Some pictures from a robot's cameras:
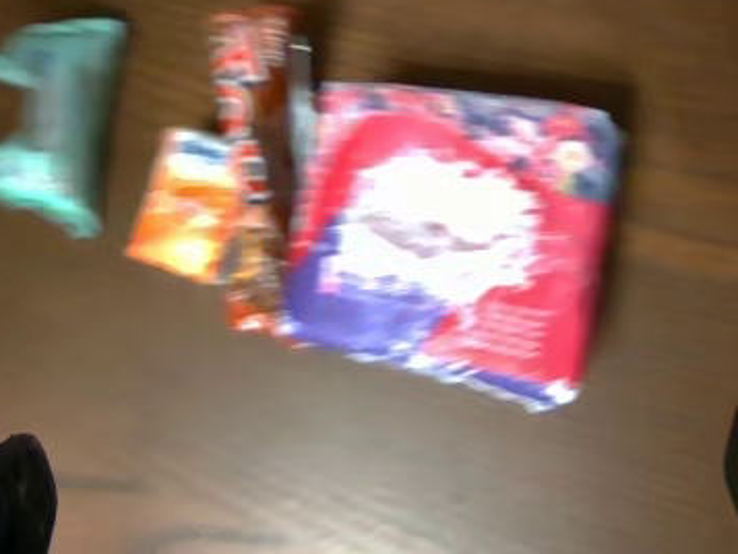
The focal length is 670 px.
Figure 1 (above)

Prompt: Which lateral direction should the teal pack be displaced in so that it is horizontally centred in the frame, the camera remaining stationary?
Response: right

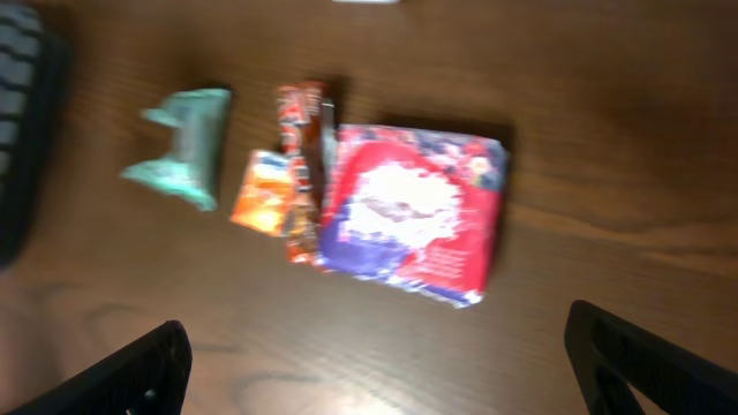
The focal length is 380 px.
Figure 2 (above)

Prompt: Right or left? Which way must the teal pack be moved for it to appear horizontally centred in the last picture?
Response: right

